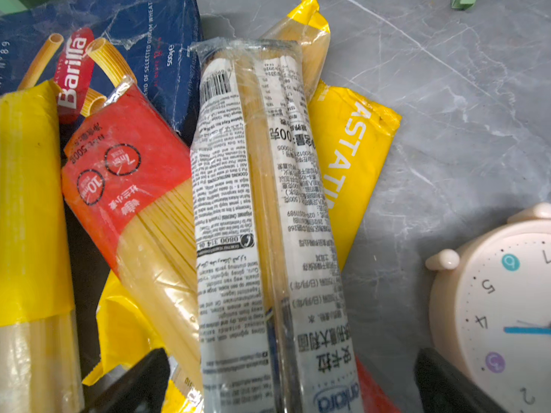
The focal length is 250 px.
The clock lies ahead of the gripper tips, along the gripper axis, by 0.05 m.
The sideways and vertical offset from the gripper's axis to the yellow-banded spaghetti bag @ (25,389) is 0.15 m left and 0.06 m down.
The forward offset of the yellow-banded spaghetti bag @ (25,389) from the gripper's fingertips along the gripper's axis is 0.03 m.
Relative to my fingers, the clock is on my right.
